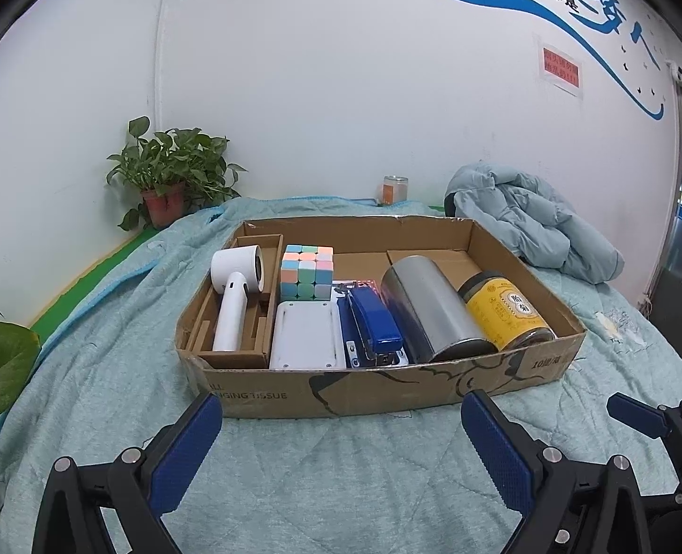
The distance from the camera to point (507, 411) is 25 centimeters.
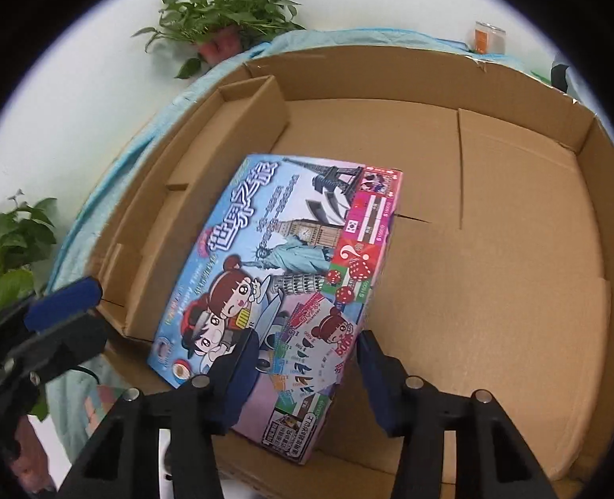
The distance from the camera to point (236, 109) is 23 centimeters.
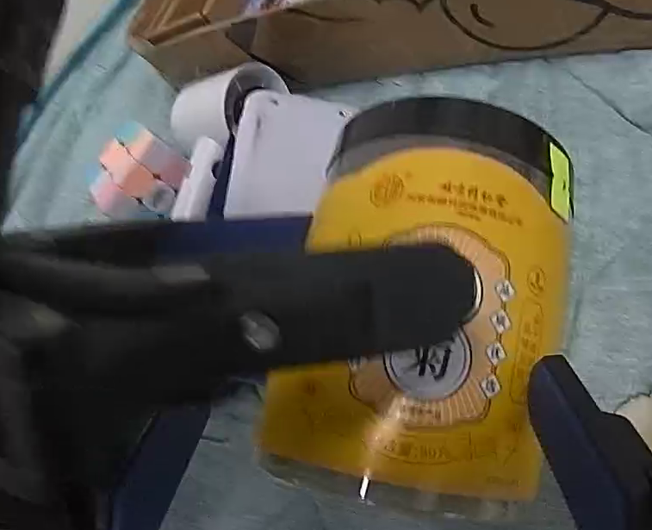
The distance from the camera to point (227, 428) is 24 centimeters.
